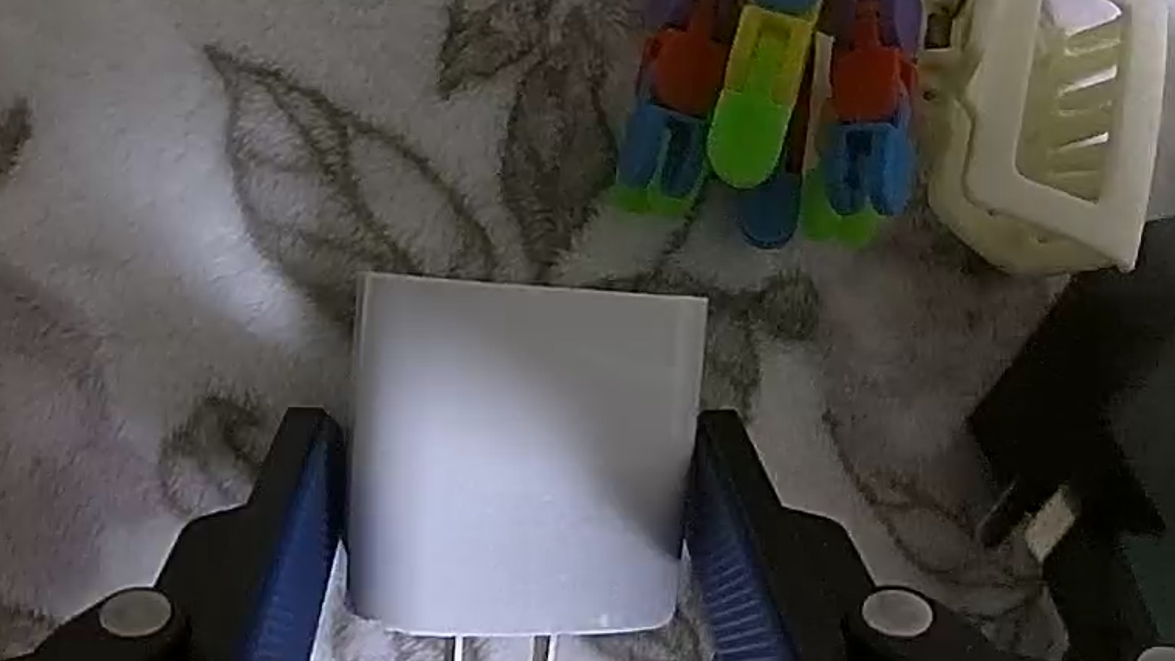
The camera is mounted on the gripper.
To grasp the white charger plug, the gripper must open about 1.5 inches.
